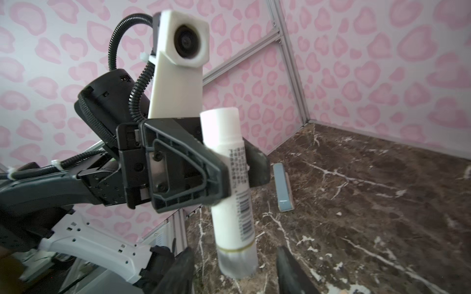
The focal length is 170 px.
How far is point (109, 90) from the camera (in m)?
0.17
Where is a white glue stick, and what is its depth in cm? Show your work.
Location: (235, 223)
Edge pixels: (221, 108), (240, 278)
Size in the image = sqrt((240 - 221)^2 + (278 - 108)^2) = 171 px
Physical size ≈ 8.9 cm
Depth = focal length * physical size / size in the image = 170 * 8.9 / 171 = 8.8 cm
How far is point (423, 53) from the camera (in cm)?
37.9
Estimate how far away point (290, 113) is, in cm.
82.4
